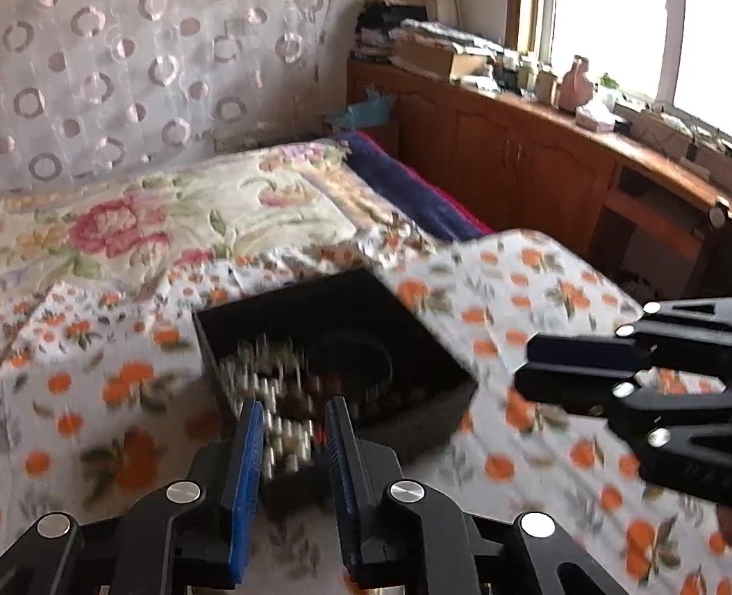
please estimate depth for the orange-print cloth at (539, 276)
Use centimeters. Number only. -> 42.5
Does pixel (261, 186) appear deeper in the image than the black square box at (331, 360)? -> Yep.
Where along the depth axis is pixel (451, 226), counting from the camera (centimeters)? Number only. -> 105.9
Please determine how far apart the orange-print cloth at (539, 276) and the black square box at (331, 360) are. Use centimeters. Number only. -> 25.5
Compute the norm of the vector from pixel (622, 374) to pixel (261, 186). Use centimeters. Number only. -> 112.0
